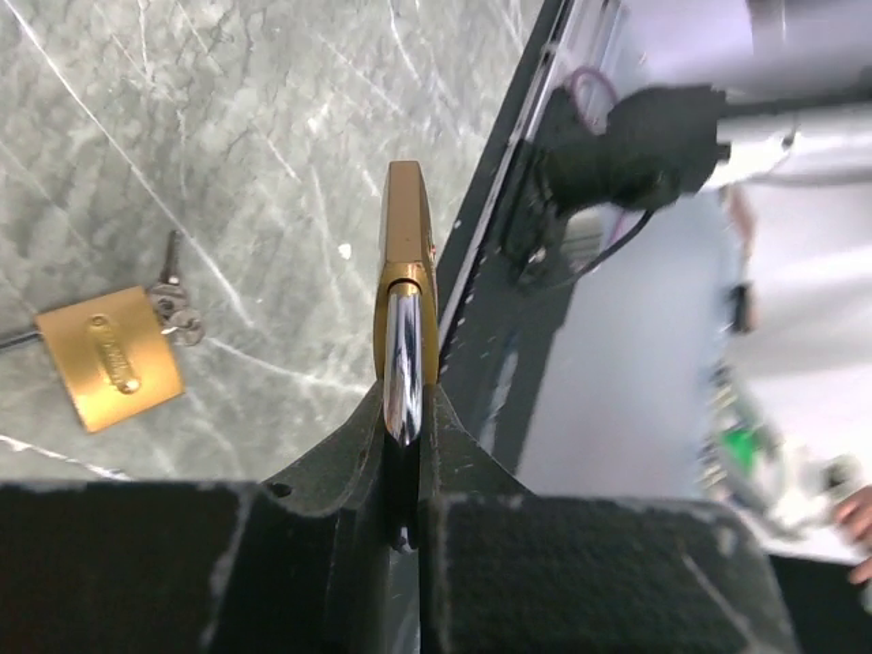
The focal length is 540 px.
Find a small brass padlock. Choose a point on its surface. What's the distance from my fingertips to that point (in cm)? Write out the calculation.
Where the fingertips would meet: pixel (413, 393), depth: about 14.9 cm
Small brass padlock: pixel (111, 350), depth: about 23.8 cm
Ahead = object depth - fingertip depth = 23.8 - 14.9 = 8.9 cm
Right of the fingertips: about -13.9 cm
Down from the fingertips: about -0.9 cm
Total distance = sqrt(ahead^2 + right^2 + down^2) = sqrt(8.9^2 + (-13.9)^2 + (-0.9)^2) = 16.5 cm
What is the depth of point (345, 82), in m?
0.352
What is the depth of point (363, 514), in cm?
6.1
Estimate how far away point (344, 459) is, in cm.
9.0
